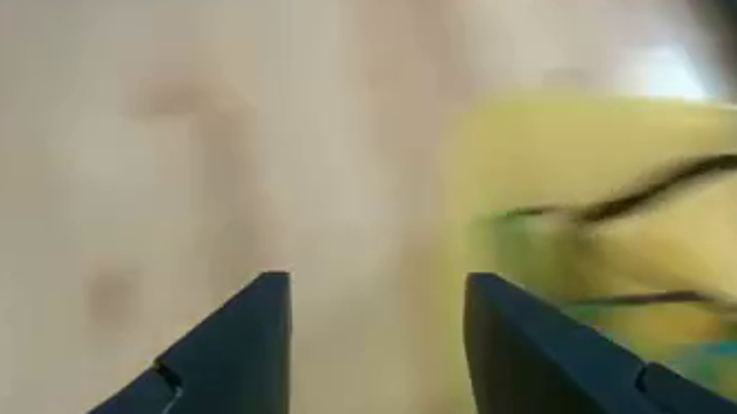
what is distance of the spot at pixel (687,286) to the camera
Measure in centimetres. Round it. Looks like 25 cm.
what is distance of the spot at pixel (162,3) to the camera
Measure in centimetres. Round it. Looks like 29 cm.
what is distance of the spot at pixel (317,295) to the camera
Measure in centimetres. Round it. Looks like 23 cm.
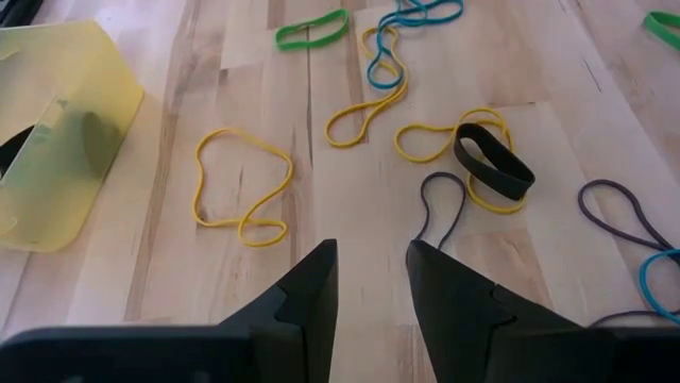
what is distance of the spot at pixel (154,309) to the camera
Measure in centimetres. Round it. Looks like 22 cm.
what is distance of the spot at pixel (206,132) to the camera
Measure in centimetres. Round it. Looks like 29 cm.
what is distance of the spot at pixel (136,318) to the camera
Measure in centimetres. Round it. Looks like 22 cm.
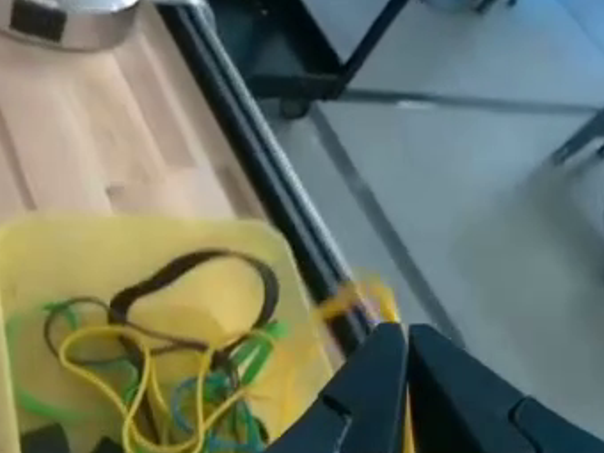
what is distance of the spot at pixel (580,43) to the camera
Measure in centimetres. Round it. Looks like 423 cm.
what is distance of the spot at pixel (423,341) to the camera
Measure in centimetres. Round it. Looks like 9 cm.
what is distance of the spot at pixel (446,174) to the camera
Measure in centimetres. Round it. Looks like 229 cm.
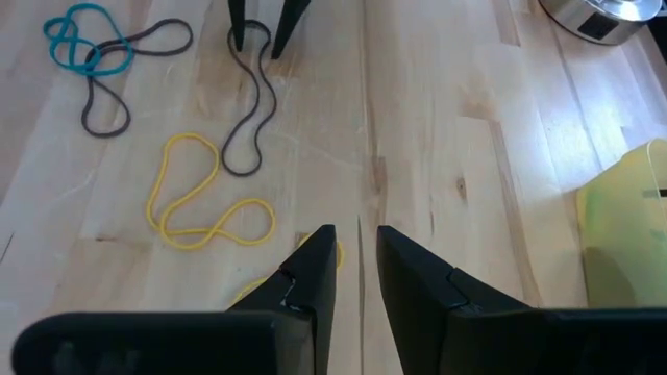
what is distance of the spot at pixel (211,153) to the camera
Measure in centimetres. Round it. Looks like 24 cm.
what is distance of the spot at pixel (406,288) to the camera
Measure in centimetres. Round it. Looks like 8 cm.
what is distance of the spot at pixel (635,317) to the camera
Measure in centimetres. Round it. Looks like 4 cm.
